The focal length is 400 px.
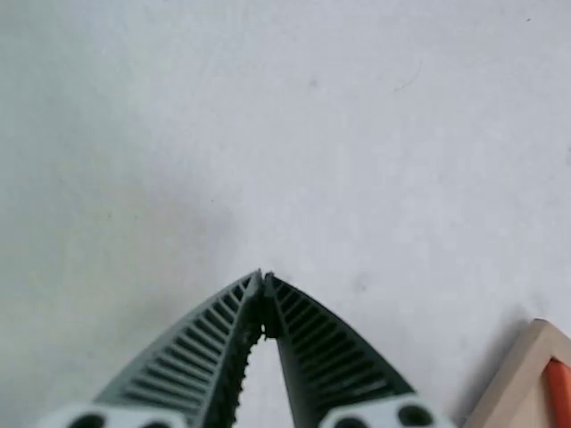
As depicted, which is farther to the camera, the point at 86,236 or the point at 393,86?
the point at 393,86

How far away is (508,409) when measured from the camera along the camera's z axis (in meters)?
0.156

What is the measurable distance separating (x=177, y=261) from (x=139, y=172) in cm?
3.7

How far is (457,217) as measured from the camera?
0.165 meters

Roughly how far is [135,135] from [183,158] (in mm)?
20

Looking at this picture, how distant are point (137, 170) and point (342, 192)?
0.080 metres

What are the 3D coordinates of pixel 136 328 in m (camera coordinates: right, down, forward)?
(-0.054, 0.042, 0.147)

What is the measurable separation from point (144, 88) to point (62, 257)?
2.79 inches

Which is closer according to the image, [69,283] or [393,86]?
[69,283]

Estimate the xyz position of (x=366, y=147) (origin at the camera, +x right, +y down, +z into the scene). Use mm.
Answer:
(33, -27, 165)

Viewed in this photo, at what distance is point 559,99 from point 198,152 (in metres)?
0.157

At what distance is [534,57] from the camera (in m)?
0.178

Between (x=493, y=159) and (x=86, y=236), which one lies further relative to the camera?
(x=493, y=159)

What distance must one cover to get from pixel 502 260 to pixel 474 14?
108mm

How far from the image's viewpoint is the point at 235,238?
0.508 feet

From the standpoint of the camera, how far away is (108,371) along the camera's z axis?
144mm

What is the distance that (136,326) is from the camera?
0.147m

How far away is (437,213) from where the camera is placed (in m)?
0.165

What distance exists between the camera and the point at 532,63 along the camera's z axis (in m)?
0.177

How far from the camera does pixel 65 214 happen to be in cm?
15.0

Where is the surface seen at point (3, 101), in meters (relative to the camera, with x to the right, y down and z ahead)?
(-0.107, -0.043, 0.153)
